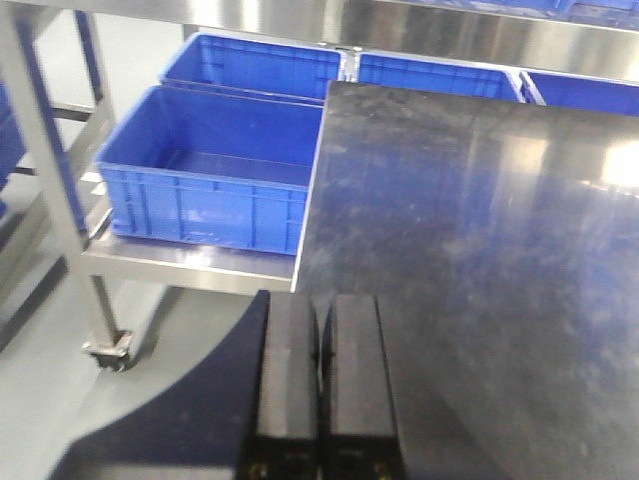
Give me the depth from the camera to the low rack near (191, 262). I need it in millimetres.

About 935 mm.

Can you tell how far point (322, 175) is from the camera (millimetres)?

It's roughly 478 mm from the lens.

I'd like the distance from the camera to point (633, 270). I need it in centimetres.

40.4 cm or so.

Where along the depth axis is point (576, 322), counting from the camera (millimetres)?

Depth: 355 mm.

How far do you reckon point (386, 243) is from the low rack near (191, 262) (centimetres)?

Somewhere around 60.4 cm.

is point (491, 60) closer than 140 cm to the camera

Yep.

